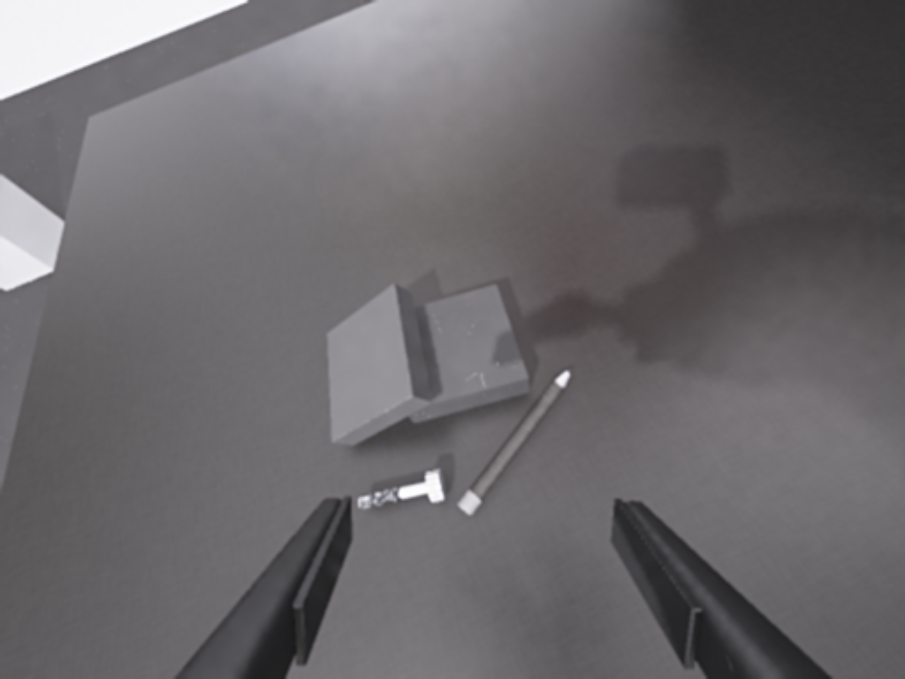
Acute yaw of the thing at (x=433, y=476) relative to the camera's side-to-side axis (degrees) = 10°
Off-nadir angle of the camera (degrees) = 32°
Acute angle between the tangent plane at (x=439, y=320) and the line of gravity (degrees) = 90°
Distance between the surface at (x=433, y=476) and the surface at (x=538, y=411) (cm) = 7.9cm
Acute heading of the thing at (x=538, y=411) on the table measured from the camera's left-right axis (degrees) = 49°
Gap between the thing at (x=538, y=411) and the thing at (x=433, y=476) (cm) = 0.9cm
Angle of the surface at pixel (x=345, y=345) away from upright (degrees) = 63°
